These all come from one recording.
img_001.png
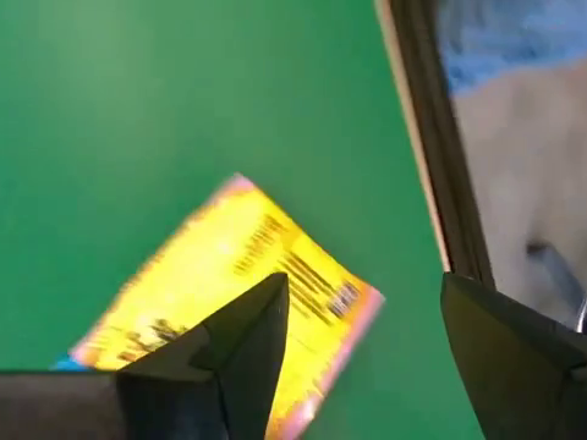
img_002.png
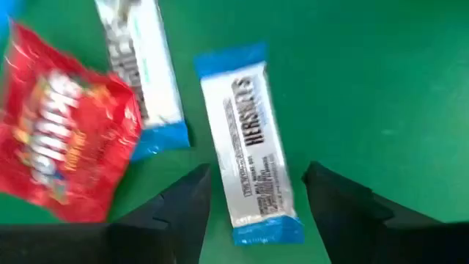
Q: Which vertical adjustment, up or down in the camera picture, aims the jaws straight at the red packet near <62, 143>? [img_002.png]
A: up
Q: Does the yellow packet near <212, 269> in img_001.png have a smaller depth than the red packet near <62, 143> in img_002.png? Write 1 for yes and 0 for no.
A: 0
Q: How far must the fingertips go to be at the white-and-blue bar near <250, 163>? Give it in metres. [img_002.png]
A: 0.009
